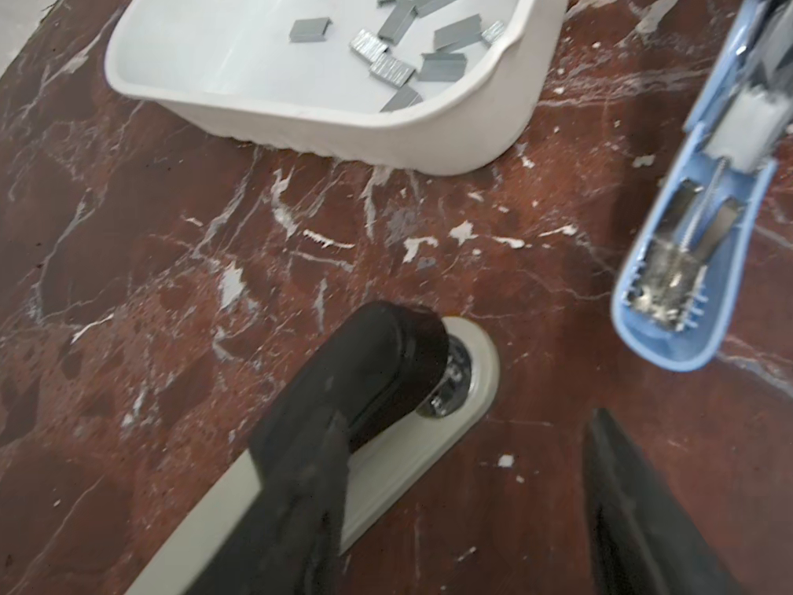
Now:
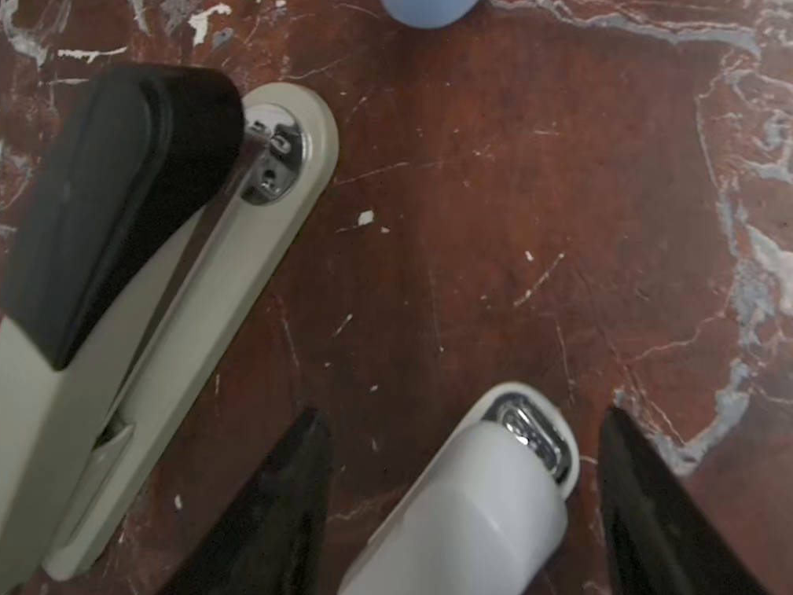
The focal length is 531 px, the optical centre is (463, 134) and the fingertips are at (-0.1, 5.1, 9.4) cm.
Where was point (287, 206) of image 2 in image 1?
[447, 427]
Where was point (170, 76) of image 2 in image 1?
[416, 321]
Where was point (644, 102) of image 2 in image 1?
[772, 451]
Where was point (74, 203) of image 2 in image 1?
[331, 394]
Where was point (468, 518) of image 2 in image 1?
out of view
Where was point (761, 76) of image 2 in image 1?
out of view
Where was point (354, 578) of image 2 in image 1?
out of view
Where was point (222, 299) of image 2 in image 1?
[378, 490]
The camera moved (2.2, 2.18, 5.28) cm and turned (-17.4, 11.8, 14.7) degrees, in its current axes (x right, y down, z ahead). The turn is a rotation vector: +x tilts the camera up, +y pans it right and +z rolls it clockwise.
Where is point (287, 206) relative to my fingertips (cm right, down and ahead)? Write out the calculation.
In image 1: (447, 427)
Lens distortion: small
Corrected for the turn = (447, 427) rotated by (17.4, -11.8, -14.7) degrees = (393, 254)
Shift in x = 393 - 287 = 106 px
Pixels from centre = 393 - 463 = -70 px
Depth = (focal length × move right - pixels from centre × move ahead) / shift = (531 × 2.2 - (-70) × 5.28) / 106 = (1168.2 - (-369.6)) / 106 = 1537.8 / 106 = 14.5 cm
Right of the camera ≈ -4.8 cm
Down from the camera ≈ 1.8 cm
From the fingertips = (right, down, depth) - fingertips = (-4.8, 1.8, 14.5) - (-0.1, 5.1, 9.4) = (-4.7, -3.3, 5.1) cm
If I closed now, would that point be between the fingertips? no
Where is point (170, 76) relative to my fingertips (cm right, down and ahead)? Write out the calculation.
In image 1: (416, 321)
Lens distortion: small
Corrected for the turn = (416, 321) rotated by (17.4, -11.8, -14.7) degrees = (337, 176)
Shift in x = 337 - 170 = 167 px
Pixels from centre = 337 - 463 = -126 px
Depth = (focal length × move right - pixels from centre × move ahead) / shift = (531 × 2.2 - (-126) × 5.28) / 167 = (1168.2 - (-665.28)) / 167 = 1833.48 / 167 = 11.0 cm
Right of the camera = (x - centre x) × depth / focal length = (170 - 463) × 11.0 / 531 = -6.1 cm
Down from the camera = (y - centre y) × depth / focal length = (76 - 134) × 11.0 / 531 = -1.2 cm
From the fingertips = (right, down, depth) - fingertips = (-6.1, -1.2, 11.0) - (-0.1, 5.1, 9.4) = (-6.0, -6.3, 1.6) cm
If I closed now, would that point be between the fingertips? no
